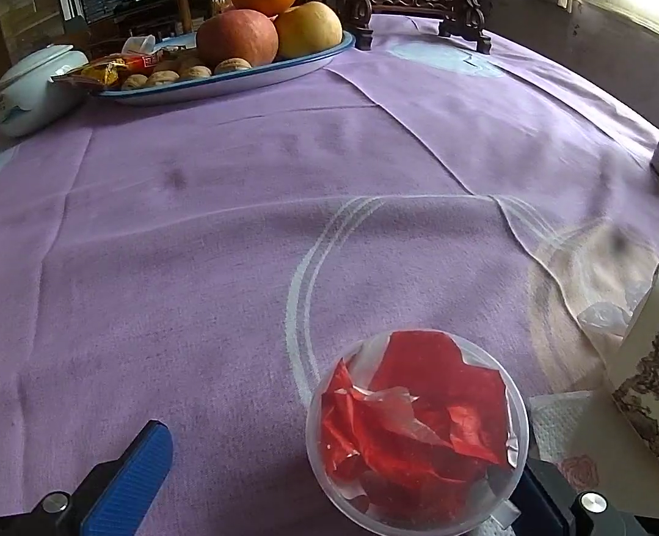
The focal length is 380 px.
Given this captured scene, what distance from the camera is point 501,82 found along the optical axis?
358mm

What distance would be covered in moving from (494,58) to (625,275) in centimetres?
42.0

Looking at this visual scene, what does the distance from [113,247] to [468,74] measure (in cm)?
38.8

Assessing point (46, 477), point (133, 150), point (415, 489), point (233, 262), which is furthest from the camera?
point (133, 150)

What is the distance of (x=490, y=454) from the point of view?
7.1cm

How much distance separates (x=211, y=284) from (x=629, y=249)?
227 mm

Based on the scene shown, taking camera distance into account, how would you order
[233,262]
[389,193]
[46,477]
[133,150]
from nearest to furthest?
1. [46,477]
2. [233,262]
3. [389,193]
4. [133,150]

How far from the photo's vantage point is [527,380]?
11.9cm

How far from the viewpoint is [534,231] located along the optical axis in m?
0.175

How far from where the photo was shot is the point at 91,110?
0.333m

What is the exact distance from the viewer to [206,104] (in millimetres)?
294

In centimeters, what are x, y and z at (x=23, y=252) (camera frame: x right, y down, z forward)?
(-18.6, -1.7, 17.4)

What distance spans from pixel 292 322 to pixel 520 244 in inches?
4.58

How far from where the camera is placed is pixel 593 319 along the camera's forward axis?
0.136 meters

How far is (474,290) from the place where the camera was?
0.487 feet

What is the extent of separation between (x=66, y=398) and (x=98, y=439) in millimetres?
25

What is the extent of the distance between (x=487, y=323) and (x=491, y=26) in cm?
164.4

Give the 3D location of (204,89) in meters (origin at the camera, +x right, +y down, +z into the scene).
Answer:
(-0.108, -0.160, 0.292)

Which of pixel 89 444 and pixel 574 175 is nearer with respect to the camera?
pixel 89 444

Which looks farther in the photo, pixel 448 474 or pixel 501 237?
pixel 501 237

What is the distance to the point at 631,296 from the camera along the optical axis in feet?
0.473

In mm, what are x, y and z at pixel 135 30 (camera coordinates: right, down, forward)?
(-1723, -2244, 2597)

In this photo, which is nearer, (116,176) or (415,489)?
(415,489)
